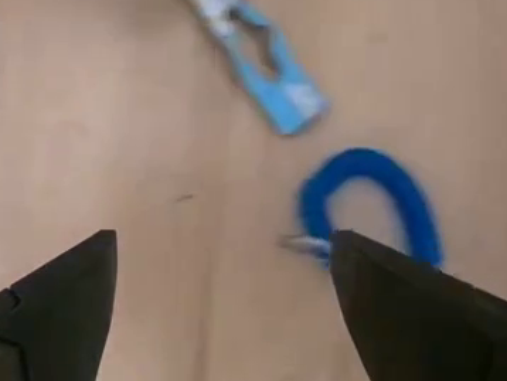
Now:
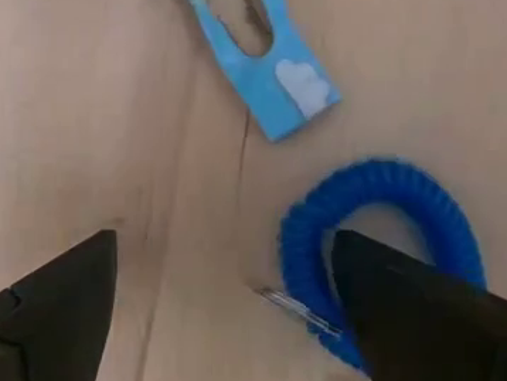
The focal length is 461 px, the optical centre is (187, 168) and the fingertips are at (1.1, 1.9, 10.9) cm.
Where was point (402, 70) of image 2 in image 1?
[367, 87]
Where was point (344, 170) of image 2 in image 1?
[337, 156]
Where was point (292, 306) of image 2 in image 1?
[307, 246]
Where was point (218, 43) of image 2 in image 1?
[247, 75]
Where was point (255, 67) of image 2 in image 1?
[271, 89]
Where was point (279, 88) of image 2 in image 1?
[288, 101]
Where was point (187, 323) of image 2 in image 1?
[235, 269]
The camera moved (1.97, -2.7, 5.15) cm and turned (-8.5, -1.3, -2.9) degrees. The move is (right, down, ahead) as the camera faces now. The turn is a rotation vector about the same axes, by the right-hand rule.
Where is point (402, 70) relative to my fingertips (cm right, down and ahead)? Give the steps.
In image 1: (367, 87)
Lens distortion: small
Corrected for the turn = (367, 87) rotated by (8.5, 1.3, 2.9) degrees = (392, 23)
Parallax in y = 23 - 70 = -47 px
Pixels from centre = 23 - 168 = -145 px
Depth = (focal length · move down - pixels from centre · move ahead) / parallax = (461 · (-2.7) - (-145) · 5.15) / (-47) = (-1244.7 - (-746.75)) / (-47) = -497.95 / (-47) = 10.6 cm
Right of the camera = (x - centre x) · depth / focal length = (402 - 187) · 10.6 / 461 = 4.9 cm
Down from the camera = (y - centre y) · depth / focal length = (70 - 168) · 10.6 / 461 = -2.3 cm
Offset = (right, down, depth) - fingertips = (4.9, -2.3, 10.6) - (1.1, 1.9, 10.9) = (3.8, -4.2, -0.3) cm
Between the fingers? no
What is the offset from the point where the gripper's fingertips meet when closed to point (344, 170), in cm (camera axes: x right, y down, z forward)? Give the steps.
In image 1: (337, 156)
Lens distortion: small
Corrected for the turn = (337, 156) rotated by (8.5, 1.3, 2.9) degrees = (353, 95)
Parallax in y = 95 - 170 = -75 px
Pixels from centre = 95 - 168 = -73 px
Depth = (focal length · move down - pixels from centre · move ahead) / parallax = (461 · (-2.7) - (-73) · 5.15) / (-75) = (-1244.7 - (-375.95)) / (-75) = -868.75 / (-75) = 11.6 cm
Right of the camera = (x - centre x) · depth / focal length = (344 - 187) · 11.6 / 461 = 4.0 cm
Down from the camera = (y - centre y) · depth / focal length = (170 - 168) · 11.6 / 461 = 0.1 cm
Offset = (right, down, depth) - fingertips = (4.0, 0.1, 11.6) - (1.1, 1.9, 10.9) = (2.9, -1.8, 0.7) cm
Between the fingers? maybe
